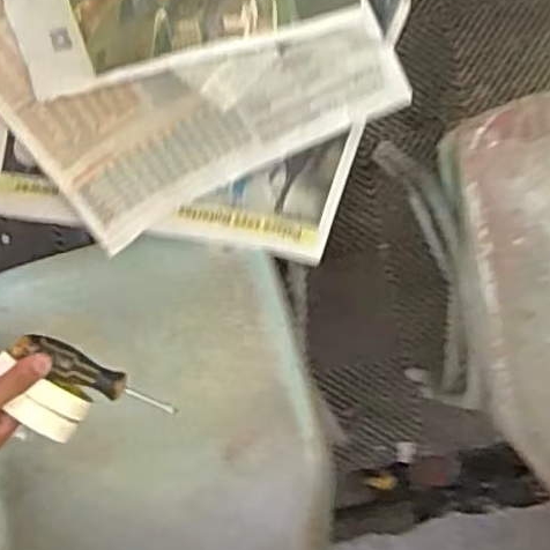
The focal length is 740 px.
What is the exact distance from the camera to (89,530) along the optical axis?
1059 mm

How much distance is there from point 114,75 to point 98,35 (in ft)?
0.113

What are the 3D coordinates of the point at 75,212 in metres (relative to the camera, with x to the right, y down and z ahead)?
(-0.180, -0.059, 0.673)

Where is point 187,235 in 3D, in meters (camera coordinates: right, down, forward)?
(-0.085, -0.041, 0.723)

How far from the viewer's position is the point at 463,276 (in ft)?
2.960

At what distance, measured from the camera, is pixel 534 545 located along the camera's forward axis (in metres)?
1.341

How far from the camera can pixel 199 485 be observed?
107.3cm

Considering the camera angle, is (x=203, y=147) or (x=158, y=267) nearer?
(x=203, y=147)

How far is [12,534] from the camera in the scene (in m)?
1.059

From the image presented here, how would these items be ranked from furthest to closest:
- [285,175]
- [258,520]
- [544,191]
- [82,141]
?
1. [258,520]
2. [544,191]
3. [285,175]
4. [82,141]

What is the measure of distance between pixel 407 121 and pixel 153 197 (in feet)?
2.607

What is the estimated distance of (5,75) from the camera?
600mm

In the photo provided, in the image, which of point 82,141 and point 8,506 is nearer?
point 82,141

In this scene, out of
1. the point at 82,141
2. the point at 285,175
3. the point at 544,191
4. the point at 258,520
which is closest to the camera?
the point at 82,141

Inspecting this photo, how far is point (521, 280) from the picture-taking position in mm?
888

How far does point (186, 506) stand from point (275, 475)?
128 millimetres

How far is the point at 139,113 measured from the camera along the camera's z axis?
2.110 feet

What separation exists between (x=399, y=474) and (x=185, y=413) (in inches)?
30.05

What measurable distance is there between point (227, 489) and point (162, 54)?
667mm

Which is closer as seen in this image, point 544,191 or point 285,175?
point 285,175

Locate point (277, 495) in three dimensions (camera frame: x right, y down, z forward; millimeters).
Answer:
(5, 279, 1011)

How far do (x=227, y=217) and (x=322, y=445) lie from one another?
0.439 metres

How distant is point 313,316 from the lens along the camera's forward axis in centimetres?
149.3
